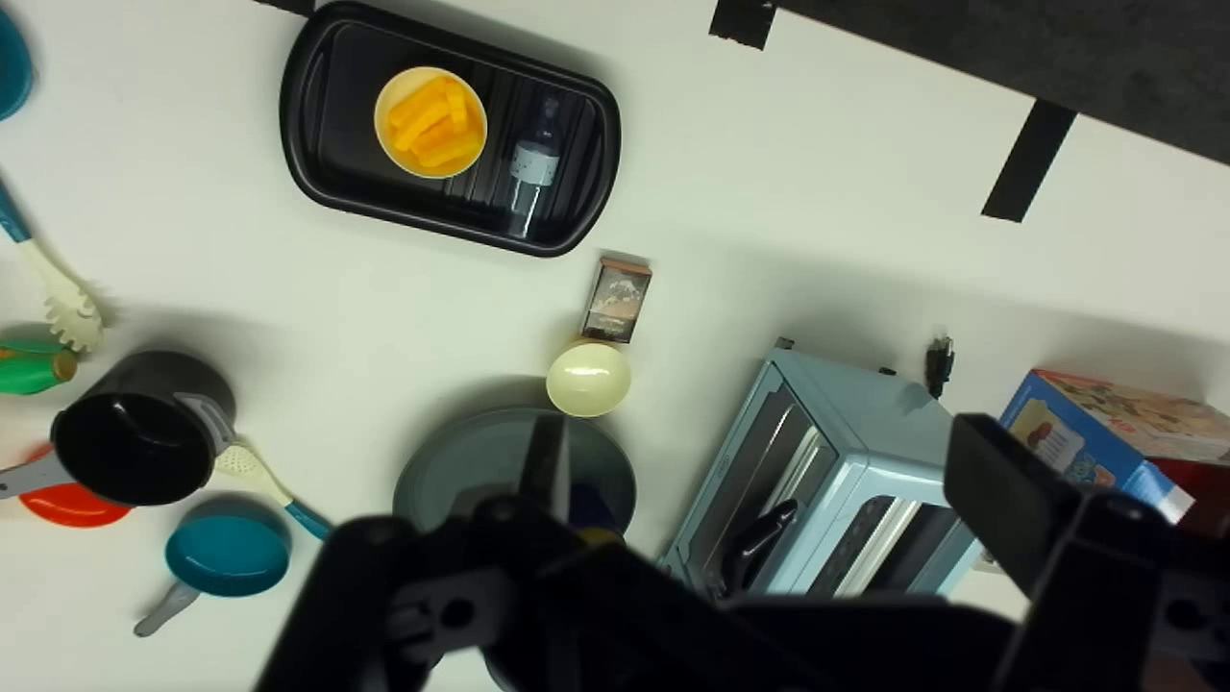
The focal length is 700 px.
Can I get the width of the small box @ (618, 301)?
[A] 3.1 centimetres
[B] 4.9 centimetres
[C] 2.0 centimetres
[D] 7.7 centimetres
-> B
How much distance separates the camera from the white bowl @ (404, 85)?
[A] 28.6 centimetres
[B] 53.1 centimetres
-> B
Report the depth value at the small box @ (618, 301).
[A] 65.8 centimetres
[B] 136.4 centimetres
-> A
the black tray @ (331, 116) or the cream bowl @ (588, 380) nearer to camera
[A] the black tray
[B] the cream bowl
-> A
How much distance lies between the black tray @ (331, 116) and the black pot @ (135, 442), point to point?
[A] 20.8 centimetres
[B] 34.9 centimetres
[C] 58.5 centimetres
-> B
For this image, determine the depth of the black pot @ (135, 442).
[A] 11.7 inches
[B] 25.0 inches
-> B
